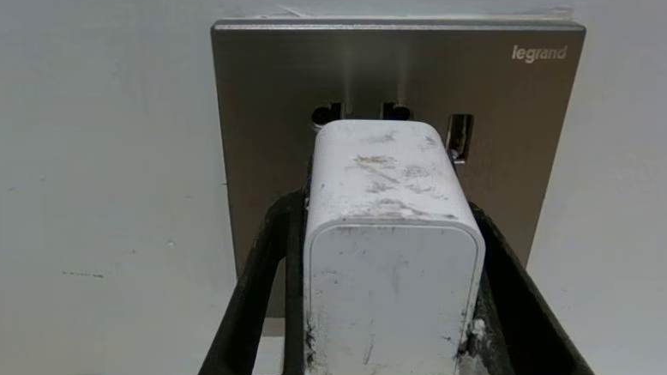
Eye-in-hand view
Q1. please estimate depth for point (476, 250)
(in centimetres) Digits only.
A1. 9.2

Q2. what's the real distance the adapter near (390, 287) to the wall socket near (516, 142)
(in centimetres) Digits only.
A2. 7.6

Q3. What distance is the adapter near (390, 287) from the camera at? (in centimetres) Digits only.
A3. 9.5

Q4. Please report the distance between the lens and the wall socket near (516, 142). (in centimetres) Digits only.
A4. 15.3

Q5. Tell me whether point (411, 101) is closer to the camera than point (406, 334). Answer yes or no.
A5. no

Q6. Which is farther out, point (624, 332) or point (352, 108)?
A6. point (624, 332)

